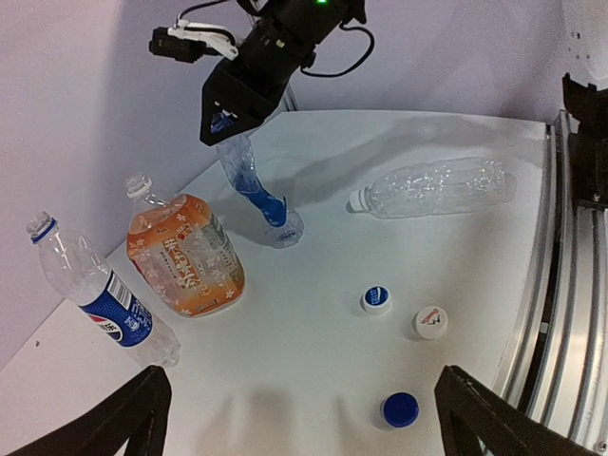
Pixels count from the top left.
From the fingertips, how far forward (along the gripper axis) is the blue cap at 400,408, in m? 0.086 meters.
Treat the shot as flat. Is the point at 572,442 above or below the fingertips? Below.
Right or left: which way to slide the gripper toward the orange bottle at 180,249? Left.
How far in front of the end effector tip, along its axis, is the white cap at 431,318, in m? 0.159 meters.
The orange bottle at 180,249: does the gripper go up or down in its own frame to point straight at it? Down.
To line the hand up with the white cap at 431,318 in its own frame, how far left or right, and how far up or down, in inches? Right by 4.9 inches and down by 4.6 inches.
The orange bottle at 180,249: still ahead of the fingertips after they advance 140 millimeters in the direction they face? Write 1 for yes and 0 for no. 1
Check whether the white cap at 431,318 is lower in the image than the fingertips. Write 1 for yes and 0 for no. 0.
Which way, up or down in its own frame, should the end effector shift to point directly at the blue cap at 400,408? Down.
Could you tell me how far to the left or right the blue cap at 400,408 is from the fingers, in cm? Right by 8.3 centimeters.
